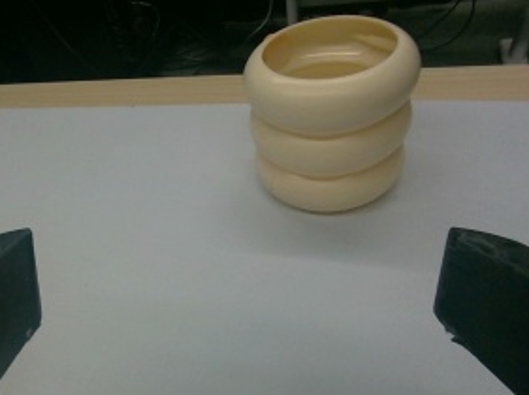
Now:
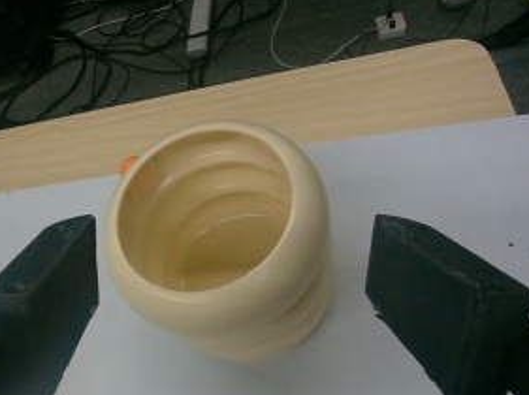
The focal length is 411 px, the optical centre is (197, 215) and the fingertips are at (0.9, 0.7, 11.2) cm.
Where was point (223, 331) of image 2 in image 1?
[324, 119]
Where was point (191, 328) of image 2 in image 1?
[296, 109]
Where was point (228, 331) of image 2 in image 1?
[325, 124]
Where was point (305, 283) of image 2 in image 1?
[393, 104]
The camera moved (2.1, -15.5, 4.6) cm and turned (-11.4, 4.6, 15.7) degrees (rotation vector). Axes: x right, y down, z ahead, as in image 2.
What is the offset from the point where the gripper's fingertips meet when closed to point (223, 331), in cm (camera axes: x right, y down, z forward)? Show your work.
Match in image 1: (324, 119)
Lens distortion: small
Without the rotation = (324, 119) rotated by (11.4, -4.6, -15.7) degrees = (254, 2)
Parallax in y = 2 - 331 = -329 px
Pixels from centre = 2 - 215 = -213 px
Depth = (focal length * move down - pixels from centre * move ahead) / parallax = (411 * (-15.5) - (-213) * 4.6) / (-329) = (-6370.5 - (-979.8)) / (-329) = -5390.7 / (-329) = 16.4 cm
Right of the camera = (x - centre x) * depth / focal length = (223 - 197) * 16.4 / 411 = 1.0 cm
Down from the camera = (y - centre y) * depth / focal length = (331 - 215) * 16.4 / 411 = 4.6 cm
Offset = (right, down, depth) - fingertips = (1.0, 4.6, 16.4) - (0.9, 0.7, 11.2) = (0.1, 3.9, 5.2) cm
Would closing now pinch that exact spot? no
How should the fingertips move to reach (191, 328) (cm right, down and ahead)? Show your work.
Match in image 1: (296, 109)
Lens distortion: small
Without the rotation = (296, 109) rotated by (11.4, -4.6, -15.7) degrees = (223, -2)
Parallax in y = -2 - 328 = -330 px
Pixels from centre = -2 - 215 = -217 px
Depth = (focal length * move down - pixels from centre * move ahead) / parallax = (411 * (-15.5) - (-217) * 4.6) / (-330) = (-6370.5 - (-998.2)) / (-330) = -5372.3 / (-330) = 16.3 cm
Right of the camera = (x - centre x) * depth / focal length = (191 - 197) * 16.3 / 411 = -0.2 cm
Down from the camera = (y - centre y) * depth / focal length = (328 - 215) * 16.3 / 411 = 4.5 cm
Offset = (right, down, depth) - fingertips = (-0.2, 4.5, 16.3) - (0.9, 0.7, 11.2) = (-1.1, 3.8, 5.1) cm
Would closing now pinch that exact spot? no
